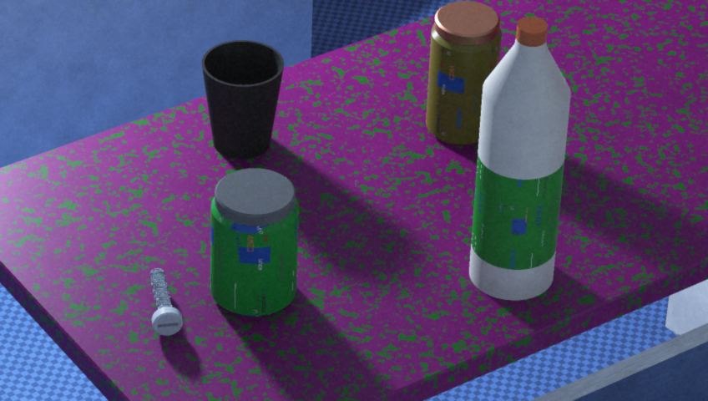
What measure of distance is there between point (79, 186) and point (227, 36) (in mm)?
1682

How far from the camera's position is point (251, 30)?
4859 mm

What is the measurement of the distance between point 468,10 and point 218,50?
276 millimetres

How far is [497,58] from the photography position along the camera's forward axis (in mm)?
3208

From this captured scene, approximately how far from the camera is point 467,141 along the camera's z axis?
3.250 m

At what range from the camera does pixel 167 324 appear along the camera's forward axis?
9.750 ft

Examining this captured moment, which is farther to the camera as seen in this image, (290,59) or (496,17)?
(290,59)

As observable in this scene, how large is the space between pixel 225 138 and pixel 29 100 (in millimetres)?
1497

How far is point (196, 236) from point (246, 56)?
0.233 metres

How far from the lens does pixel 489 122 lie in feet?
9.622

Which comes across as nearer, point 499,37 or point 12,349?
point 499,37

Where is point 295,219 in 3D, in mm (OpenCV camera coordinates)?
(-58, 19, 2962)

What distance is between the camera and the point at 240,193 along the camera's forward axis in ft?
9.697

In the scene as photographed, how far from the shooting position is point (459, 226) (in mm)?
3141

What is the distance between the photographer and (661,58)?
341.0 centimetres

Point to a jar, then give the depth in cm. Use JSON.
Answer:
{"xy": [254, 242], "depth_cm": 294.3}

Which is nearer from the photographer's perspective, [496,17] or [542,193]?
[542,193]

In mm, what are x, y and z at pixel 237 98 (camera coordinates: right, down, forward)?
(-125, -109, 3162)

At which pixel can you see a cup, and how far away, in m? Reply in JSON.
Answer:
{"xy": [242, 96], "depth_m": 3.159}
